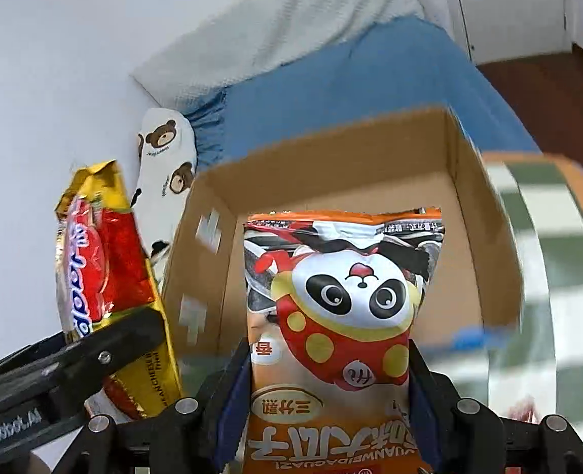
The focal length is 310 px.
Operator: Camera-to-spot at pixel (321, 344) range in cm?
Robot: 9.6
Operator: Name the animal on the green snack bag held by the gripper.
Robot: The bag in the gripper is mostly red, orange and brown rather than green, and it shows a cartoon red panda-like face.
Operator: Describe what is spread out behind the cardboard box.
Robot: A blue cloth or sheet lies behind it, next to a white surface.
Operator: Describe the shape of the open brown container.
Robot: It is a rectangular box with an open top.
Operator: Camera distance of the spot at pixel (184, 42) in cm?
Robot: 132.7
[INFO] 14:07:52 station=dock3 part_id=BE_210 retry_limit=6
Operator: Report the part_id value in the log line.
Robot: BE_210
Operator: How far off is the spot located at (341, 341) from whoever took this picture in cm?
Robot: 9.6
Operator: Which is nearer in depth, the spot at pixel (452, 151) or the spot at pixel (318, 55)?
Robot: spot at pixel (452, 151)
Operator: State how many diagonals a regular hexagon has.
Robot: Nine diagonals
